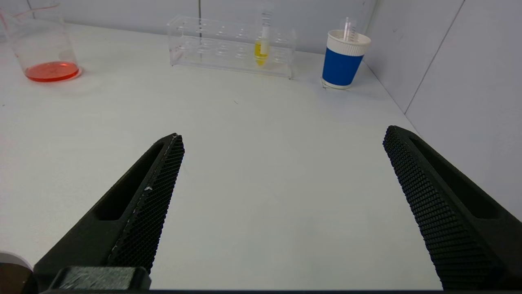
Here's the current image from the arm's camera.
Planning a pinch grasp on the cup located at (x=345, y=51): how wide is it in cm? Something like 6.3 cm.
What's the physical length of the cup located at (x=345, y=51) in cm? Around 8.9 cm, longest side.
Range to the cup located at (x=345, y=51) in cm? That's 46.0 cm.
